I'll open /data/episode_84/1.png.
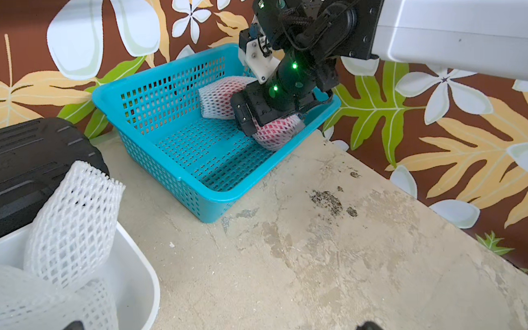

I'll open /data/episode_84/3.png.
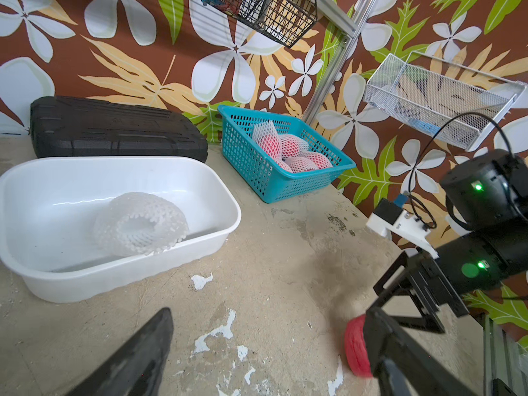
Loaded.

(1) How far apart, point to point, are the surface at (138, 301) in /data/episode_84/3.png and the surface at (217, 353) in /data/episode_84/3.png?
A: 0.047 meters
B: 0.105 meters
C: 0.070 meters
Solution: B
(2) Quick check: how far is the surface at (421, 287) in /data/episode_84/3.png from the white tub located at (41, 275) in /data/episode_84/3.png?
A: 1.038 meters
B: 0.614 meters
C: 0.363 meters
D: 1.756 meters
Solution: C
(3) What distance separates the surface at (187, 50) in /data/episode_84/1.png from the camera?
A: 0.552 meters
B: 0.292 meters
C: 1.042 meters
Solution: A
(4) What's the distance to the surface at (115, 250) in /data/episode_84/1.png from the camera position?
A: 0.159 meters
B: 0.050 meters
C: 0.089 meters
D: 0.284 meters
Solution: D
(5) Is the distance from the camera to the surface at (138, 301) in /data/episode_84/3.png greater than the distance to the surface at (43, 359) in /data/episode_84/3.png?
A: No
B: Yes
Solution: B
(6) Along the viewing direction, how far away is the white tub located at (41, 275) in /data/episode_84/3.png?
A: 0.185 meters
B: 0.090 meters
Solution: A
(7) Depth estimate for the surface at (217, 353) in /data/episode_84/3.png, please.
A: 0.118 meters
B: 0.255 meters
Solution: B
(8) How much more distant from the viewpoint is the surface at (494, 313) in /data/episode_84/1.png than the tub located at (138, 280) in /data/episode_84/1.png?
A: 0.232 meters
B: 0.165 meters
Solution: B
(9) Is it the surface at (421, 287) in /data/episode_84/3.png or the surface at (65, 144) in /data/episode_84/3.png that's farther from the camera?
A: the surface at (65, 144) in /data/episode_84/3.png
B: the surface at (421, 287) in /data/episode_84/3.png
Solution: A
